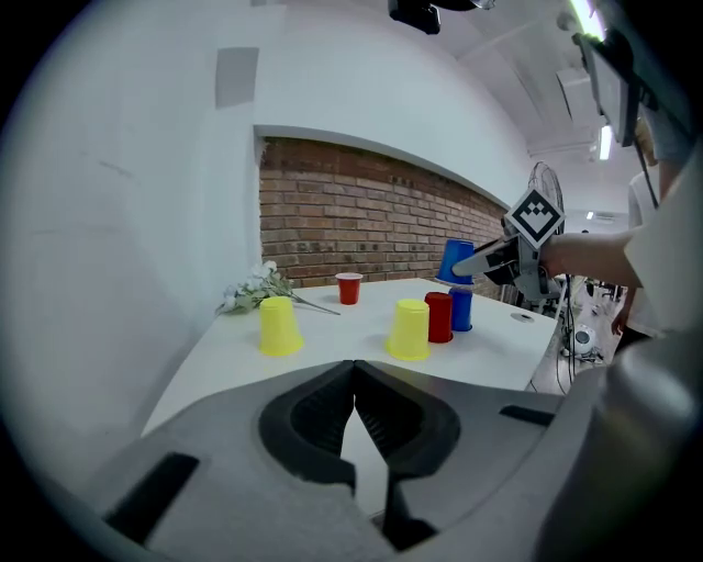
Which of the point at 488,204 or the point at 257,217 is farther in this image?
the point at 488,204

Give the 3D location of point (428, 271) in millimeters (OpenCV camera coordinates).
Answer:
(550, -69, 1119)

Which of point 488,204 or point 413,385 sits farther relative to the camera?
point 488,204

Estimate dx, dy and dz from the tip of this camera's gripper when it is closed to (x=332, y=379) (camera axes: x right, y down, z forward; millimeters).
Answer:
(-19, 0, -28)

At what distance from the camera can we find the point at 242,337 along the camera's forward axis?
10.39 inches

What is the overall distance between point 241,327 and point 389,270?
0.837 metres

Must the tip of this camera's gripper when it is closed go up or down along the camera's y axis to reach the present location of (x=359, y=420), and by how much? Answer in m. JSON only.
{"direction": "down", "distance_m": 0.084}

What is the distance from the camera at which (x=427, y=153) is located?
2.521 ft

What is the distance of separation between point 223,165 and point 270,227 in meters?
0.327

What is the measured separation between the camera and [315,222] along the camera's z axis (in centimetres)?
76.6

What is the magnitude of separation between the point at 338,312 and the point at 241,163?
0.593 meters

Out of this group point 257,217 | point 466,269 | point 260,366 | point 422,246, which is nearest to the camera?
point 260,366

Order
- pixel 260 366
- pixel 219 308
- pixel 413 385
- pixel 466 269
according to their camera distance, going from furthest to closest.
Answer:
pixel 219 308
pixel 466 269
pixel 260 366
pixel 413 385

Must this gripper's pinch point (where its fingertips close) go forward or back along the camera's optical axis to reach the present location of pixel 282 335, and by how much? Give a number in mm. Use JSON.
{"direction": "forward", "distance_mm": 117}

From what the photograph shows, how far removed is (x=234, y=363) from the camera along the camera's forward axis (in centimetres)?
19.6

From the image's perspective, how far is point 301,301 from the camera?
16.18 inches

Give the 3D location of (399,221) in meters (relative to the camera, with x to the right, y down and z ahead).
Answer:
(0.285, -0.363, 0.946)

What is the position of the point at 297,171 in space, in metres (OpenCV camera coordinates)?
(-0.259, -0.520, 0.681)

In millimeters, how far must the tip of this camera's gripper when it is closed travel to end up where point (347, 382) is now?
21

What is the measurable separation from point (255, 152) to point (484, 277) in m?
2.132

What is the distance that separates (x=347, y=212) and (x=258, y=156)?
50.7cm

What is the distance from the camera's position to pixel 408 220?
3.184ft

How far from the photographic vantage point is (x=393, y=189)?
2.934ft

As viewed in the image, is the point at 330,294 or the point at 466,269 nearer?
the point at 466,269

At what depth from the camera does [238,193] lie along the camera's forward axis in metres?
0.454

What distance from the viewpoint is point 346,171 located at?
0.770 metres

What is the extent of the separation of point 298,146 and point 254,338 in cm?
85.7
